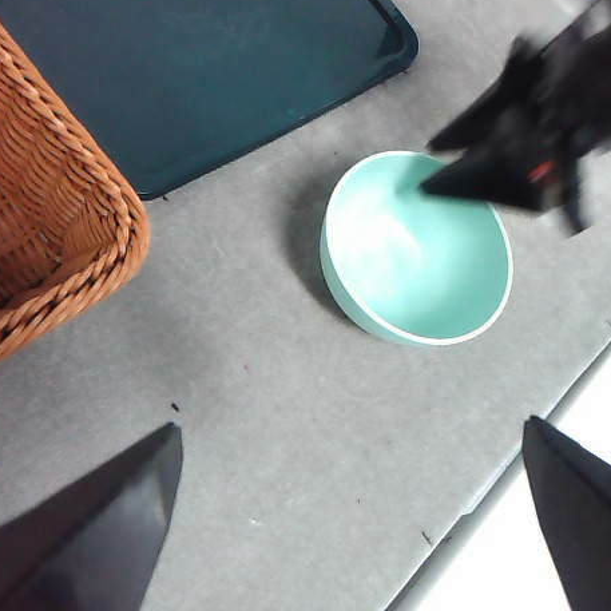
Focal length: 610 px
Query: Select the object farther from the gripper's fingertips: the dark tray @ [186, 63] or the basket @ [11, 210].
Result: the dark tray
Query: Which way, left or right, should the bowl @ [419, 250] be dragged across the image to reach the dark tray @ [186, 63]?
Result: left
Query: If you start at the dark tray @ [186, 63] and move toward the bowl @ [419, 250] in the picture, do you go down or up?
Result: down
